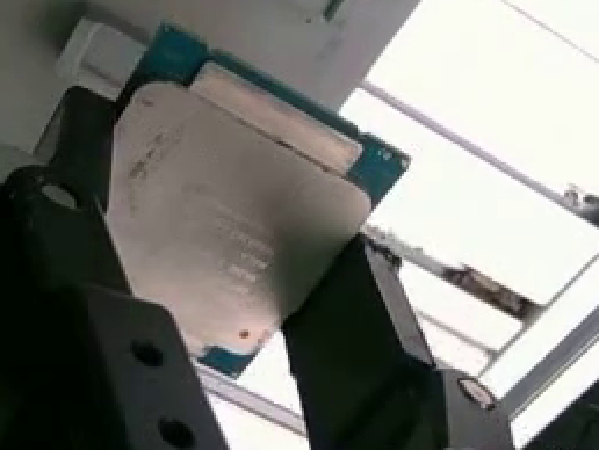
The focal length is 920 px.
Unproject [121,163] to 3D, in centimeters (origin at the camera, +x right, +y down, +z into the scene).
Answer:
(-2.8, -1.0, 14.2)

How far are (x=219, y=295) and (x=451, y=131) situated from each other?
138 millimetres

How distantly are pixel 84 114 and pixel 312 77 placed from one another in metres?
0.12

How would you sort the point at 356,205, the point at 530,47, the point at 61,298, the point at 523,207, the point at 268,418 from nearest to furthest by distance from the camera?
the point at 61,298 < the point at 356,205 < the point at 530,47 < the point at 523,207 < the point at 268,418

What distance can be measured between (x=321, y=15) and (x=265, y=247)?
0.10 metres

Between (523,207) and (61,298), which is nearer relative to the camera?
(61,298)

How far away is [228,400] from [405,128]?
4.58 inches

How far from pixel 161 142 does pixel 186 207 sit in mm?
12

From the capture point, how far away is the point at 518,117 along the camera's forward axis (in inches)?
10.89

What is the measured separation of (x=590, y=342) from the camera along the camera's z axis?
32.0 cm

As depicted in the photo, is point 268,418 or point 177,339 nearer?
point 177,339

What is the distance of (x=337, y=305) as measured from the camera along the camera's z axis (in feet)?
0.50

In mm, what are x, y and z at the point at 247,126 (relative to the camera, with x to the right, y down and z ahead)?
(-8, -15, 141)

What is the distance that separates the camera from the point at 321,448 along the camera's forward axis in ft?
0.45

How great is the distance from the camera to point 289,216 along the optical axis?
0.493ft

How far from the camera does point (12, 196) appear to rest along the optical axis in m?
0.11

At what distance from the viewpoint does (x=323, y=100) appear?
26.0 centimetres

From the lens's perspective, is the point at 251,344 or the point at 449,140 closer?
the point at 251,344

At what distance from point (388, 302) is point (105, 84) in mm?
126

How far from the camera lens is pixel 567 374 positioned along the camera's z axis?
327 mm

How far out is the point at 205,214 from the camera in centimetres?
14.8

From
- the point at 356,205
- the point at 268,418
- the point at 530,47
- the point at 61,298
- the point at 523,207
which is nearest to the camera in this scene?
the point at 61,298

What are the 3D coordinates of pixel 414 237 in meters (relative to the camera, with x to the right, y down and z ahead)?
(0.035, 0.004, 0.295)
